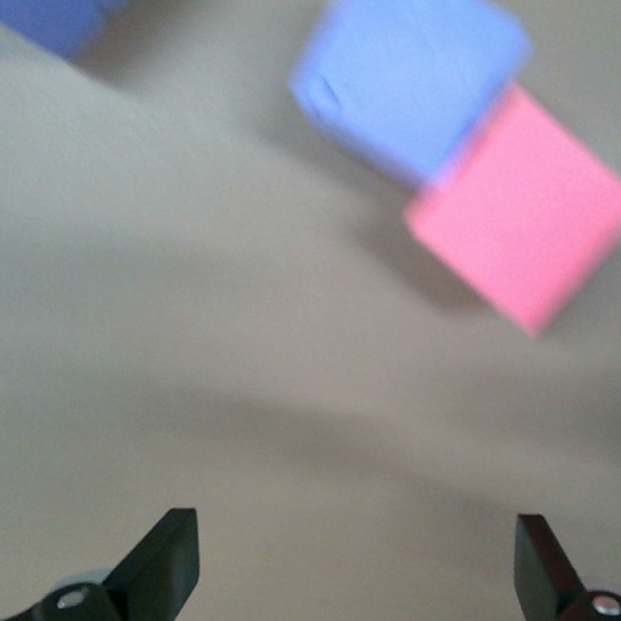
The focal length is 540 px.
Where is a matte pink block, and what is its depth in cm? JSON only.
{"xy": [531, 212], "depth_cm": 19.3}
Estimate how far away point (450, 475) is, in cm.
27.1
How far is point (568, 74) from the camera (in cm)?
23.9
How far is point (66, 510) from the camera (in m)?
0.275
